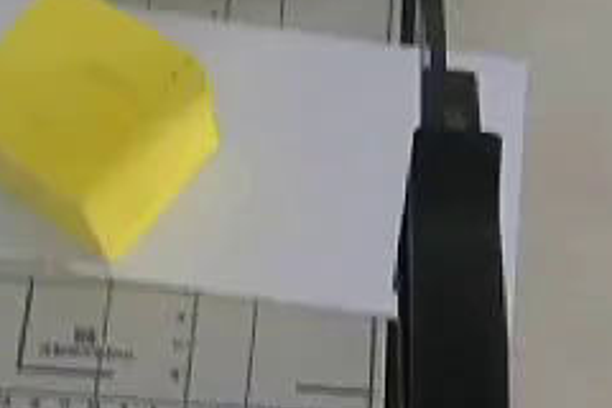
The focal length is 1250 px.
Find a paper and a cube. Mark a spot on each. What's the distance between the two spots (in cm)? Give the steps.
Paper: at (289, 218), depth ≈ 43.5 cm
Cube: at (85, 110), depth ≈ 38.9 cm
Difference across the image ≈ 7.4 cm
Depth difference = 43.5 - 38.9 = 4.6 cm
Total distance = √(difference across the image² + depth difference²) = √(7.4² + 4.6²) = 8.7 cm
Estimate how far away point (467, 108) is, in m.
0.298
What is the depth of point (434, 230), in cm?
26.4
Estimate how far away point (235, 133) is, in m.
0.450
